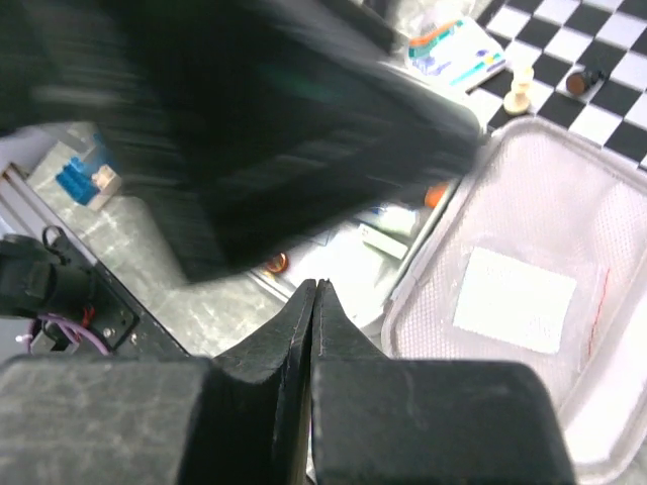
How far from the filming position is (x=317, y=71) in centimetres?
8.1

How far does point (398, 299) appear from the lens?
330mm

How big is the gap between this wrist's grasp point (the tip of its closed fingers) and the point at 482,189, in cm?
24.0

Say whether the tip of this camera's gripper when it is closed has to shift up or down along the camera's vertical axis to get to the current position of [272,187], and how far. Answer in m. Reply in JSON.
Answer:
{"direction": "up", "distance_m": 0.030}

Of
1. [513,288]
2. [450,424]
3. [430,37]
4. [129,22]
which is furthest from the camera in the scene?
[430,37]

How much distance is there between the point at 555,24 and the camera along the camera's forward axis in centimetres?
43.5

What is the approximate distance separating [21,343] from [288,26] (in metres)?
0.658

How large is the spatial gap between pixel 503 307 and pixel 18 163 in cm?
77.1

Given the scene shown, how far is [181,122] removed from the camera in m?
0.073

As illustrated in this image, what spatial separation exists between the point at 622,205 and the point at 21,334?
731mm

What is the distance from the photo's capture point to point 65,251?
56.3 centimetres

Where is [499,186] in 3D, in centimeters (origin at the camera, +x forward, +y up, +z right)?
(33.7, 4.6, 14.4)

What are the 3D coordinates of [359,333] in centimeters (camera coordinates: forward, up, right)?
(9.3, -2.2, 0.7)

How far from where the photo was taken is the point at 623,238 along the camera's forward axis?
1.076ft

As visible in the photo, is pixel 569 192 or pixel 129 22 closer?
pixel 129 22

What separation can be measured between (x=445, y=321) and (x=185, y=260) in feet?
0.910

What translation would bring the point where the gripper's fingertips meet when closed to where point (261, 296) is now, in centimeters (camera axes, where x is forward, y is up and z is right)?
(31.8, -4.7, -7.7)

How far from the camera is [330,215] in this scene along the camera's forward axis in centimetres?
10.1

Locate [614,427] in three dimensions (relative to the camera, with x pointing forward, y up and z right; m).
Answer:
(0.333, -0.159, 0.240)

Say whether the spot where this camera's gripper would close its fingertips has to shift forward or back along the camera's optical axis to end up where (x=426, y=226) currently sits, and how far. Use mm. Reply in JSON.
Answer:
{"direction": "forward", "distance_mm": 207}

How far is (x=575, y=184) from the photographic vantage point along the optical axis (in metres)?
0.334

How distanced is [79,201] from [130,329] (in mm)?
203

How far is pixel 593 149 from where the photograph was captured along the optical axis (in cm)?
33.6

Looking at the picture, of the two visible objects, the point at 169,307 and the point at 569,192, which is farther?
the point at 169,307

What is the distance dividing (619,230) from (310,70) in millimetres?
350

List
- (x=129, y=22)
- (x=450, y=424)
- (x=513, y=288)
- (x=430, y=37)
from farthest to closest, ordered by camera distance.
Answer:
(x=430, y=37)
(x=513, y=288)
(x=129, y=22)
(x=450, y=424)

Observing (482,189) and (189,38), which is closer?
(189,38)
